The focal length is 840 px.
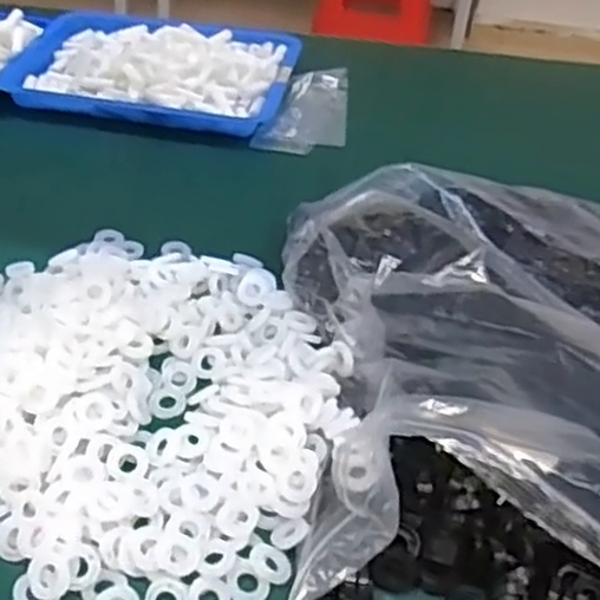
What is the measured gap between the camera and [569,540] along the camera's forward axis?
1.312 feet

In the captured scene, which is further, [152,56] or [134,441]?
[152,56]

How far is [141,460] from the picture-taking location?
1.817ft

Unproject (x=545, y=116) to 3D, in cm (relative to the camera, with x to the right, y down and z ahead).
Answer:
(36.9, -27.9, 133.3)

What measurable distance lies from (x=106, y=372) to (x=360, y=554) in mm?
225

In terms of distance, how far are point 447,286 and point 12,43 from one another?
729 mm

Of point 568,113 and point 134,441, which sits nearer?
point 134,441

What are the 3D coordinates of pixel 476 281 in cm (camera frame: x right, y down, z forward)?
(11.7, -1.2, 57.9)

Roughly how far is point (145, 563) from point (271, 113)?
0.619m

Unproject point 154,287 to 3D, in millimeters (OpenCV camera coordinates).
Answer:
(-121, -10, 688)

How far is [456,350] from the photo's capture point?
1.832 feet

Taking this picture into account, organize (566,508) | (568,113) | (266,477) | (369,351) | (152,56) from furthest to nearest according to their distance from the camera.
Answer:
1. (568,113)
2. (152,56)
3. (369,351)
4. (266,477)
5. (566,508)

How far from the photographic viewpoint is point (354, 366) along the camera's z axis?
0.621 meters

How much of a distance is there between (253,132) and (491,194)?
321 mm

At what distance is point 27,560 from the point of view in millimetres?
478

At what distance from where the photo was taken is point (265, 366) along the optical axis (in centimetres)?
62.8

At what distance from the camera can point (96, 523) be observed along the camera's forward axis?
0.497 m

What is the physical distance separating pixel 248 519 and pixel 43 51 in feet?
2.501

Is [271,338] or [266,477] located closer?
[266,477]

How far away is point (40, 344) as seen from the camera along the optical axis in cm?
56.9

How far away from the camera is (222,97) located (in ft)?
3.236

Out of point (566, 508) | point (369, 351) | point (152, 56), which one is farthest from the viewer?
point (152, 56)

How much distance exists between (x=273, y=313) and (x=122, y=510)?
22.9 centimetres
